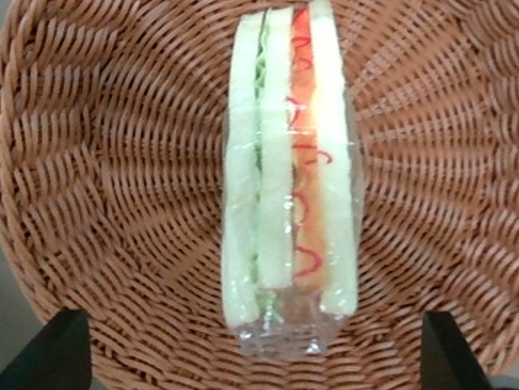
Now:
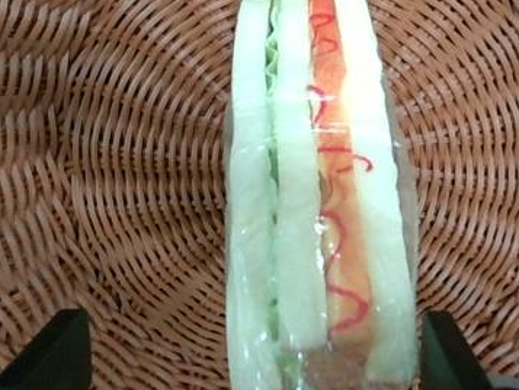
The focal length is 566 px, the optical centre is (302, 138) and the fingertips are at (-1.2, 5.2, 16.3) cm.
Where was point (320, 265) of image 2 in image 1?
[287, 230]
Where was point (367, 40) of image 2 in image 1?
[334, 61]
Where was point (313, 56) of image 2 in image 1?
[292, 72]
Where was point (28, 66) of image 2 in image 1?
[68, 74]
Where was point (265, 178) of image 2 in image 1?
[252, 167]
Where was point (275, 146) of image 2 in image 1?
[260, 143]
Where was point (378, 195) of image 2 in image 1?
[334, 181]
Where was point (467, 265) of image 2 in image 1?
[422, 238]
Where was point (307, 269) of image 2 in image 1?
[278, 234]
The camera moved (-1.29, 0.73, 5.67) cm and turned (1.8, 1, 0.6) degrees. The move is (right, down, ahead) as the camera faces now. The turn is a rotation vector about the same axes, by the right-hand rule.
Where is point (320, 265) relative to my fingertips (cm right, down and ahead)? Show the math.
Same point in image 1: (287, 230)
Lens distortion: small
Without the rotation = (287, 230) rotated by (-1.8, -1, -0.6) degrees = (278, 249)
Shift in x = 278 - 320 = -42 px
Pixels from centre = 278 - 302 = -24 px
Depth = (focal length * move right - pixels from centre * move ahead) / shift = (566 * (-1.29) - (-24) * 5.67) / (-42) = (-730.14 - (-136.08)) / (-42) = -594.06 / (-42) = 14.1 cm
Right of the camera = (x - centre x) * depth / focal length = (320 - 302) * 14.1 / 566 = 0.4 cm
Down from the camera = (y - centre y) * depth / focal length = (265 - 138) * 14.1 / 566 = 3.2 cm
From the fingertips = (right, down, depth) - fingertips = (0.4, 3.2, 14.1) - (-1.2, 5.2, 16.3) = (1.6, -2.0, -2.2) cm
If I closed now, would that point be between the fingertips? no
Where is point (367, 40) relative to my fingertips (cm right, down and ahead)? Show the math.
Same point in image 1: (334, 61)
Lens distortion: small
Without the rotation = (334, 61) rotated by (-1.8, -1, -0.6) degrees = (323, 79)
Shift in x = 323 - 367 = -44 px
Pixels from centre = 323 - 302 = 21 px
Depth = (focal length * move right - pixels from centre * move ahead) / shift = (566 * (-1.29) - 21 * 5.67) / (-44) = (-730.14 - 119.07) / (-44) = -849.21 / (-44) = 19.3 cm
Right of the camera = (x - centre x) * depth / focal length = (367 - 302) * 19.3 / 566 = 2.2 cm
Down from the camera = (y - centre y) * depth / focal length = (40 - 138) * 19.3 / 566 = -3.3 cm
From the fingertips = (right, down, depth) - fingertips = (2.2, -3.3, 19.3) - (-1.2, 5.2, 16.3) = (3.4, -8.5, 3.0) cm
If I closed now, would that point be between the fingertips? no
